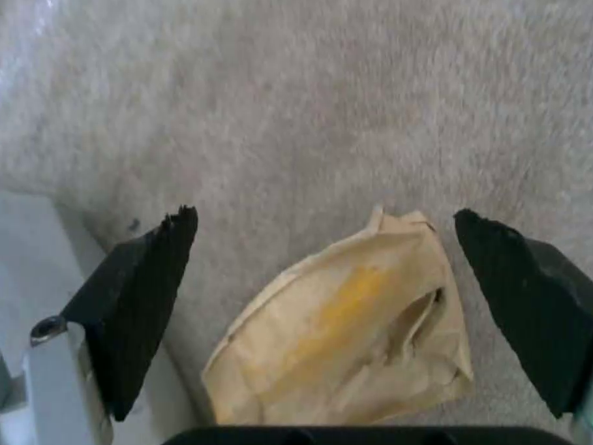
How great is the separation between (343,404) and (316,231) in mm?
93

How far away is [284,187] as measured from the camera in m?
0.250

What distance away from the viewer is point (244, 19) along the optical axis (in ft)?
0.867

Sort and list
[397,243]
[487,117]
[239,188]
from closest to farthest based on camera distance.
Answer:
1. [397,243]
2. [487,117]
3. [239,188]

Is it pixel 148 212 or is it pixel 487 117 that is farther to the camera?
pixel 148 212

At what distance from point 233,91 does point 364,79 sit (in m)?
0.108

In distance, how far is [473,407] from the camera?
8.25 inches

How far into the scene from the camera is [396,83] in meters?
0.229

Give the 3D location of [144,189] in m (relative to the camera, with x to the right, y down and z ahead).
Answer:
(-0.137, -0.022, 0.286)

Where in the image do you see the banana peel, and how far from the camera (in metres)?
[353,337], 0.181 metres

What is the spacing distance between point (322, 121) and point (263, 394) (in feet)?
0.501

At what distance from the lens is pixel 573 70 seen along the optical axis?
19.9 cm

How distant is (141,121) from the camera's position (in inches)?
11.39

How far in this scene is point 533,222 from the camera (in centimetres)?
20.3

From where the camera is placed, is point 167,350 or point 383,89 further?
point 167,350

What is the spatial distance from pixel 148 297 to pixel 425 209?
0.189m

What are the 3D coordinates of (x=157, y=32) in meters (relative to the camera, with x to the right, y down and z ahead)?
(-0.127, -0.130, 0.288)

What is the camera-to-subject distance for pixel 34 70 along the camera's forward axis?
0.328m
